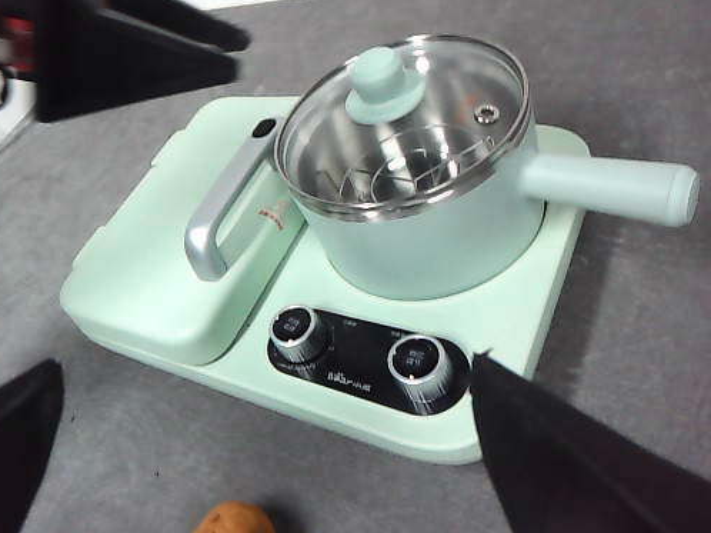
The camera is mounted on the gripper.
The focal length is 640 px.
1. Right or left: which way to slide the gripper toward the pot at <411, 165>?
Right
2. Align with the lid knob at <389, 90>: left or right?
Right
3. How far does the hand need to go straight ahead to be even with the lid knob at <389, 90>?
Approx. 26.9cm
4. how far do I still have to push forward to be even with the pot at <411, 165>
Approx. 28.2cm
